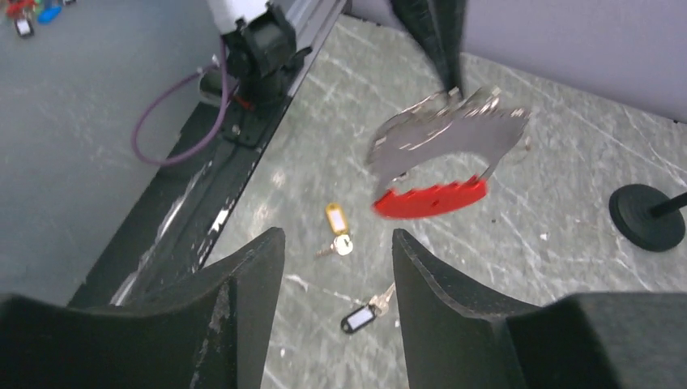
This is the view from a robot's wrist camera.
Does the yellow-tagged key at (334,212) fall outside a 200 millimeters radius around the gripper's fingertips?
Answer:
yep
what move in the camera's directions, left/right, up/down and forward/back, gets the black-tagged key at (364,315) to where the yellow-tagged key at (334,212) is?
Answer:
left 39 millimeters, then up 125 millimeters, then forward 57 millimeters
